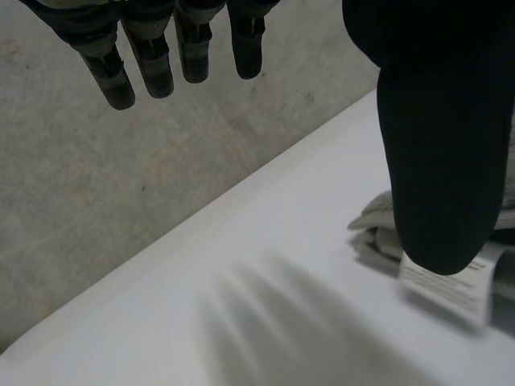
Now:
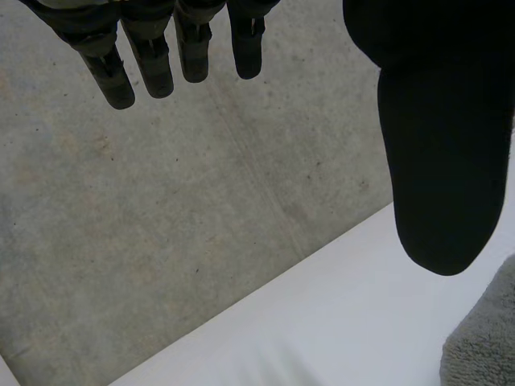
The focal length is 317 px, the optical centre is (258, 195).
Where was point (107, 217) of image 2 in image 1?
[32, 134]
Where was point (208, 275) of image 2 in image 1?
[155, 193]
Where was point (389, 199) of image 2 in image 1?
[335, 112]
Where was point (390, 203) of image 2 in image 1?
[337, 115]
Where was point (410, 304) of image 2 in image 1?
[350, 183]
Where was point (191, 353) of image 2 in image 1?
[143, 265]
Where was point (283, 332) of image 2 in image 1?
[232, 229]
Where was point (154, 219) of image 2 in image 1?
[89, 135]
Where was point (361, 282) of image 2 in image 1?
[306, 177]
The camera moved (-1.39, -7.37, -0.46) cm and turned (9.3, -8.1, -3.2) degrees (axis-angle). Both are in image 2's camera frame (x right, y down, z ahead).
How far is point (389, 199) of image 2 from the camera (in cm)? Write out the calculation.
Same point in image 1: (335, 112)
Lens distortion: small
Without the rotation = (335, 112) rotated by (-9.3, 8.1, 3.2) degrees = (385, 168)
Shift in y = 168 - 199 = -31 px
Pixels from centre = 168 - 195 = -27 px
Depth = (focal length * move down - pixels from centre * move ahead) / shift = (317 * (-7.37) - (-27) * (-0.46)) / (-31) = (-2336.29 - 12.42) / (-31) = -2348.71 / (-31) = 75.8 cm
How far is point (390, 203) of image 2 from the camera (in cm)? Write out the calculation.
Same point in image 1: (337, 115)
Lens distortion: small
Without the rotation = (337, 115) rotated by (-9.3, 8.1, 3.2) degrees = (387, 171)
Shift in y = 171 - 203 = -32 px
Pixels from centre = 171 - 195 = -24 px
Depth = (focal length * move down - pixels from centre * move ahead) / shift = (317 * (-7.37) - (-24) * (-0.46)) / (-32) = (-2336.29 - 11.04) / (-32) = -2347.33 / (-32) = 73.4 cm
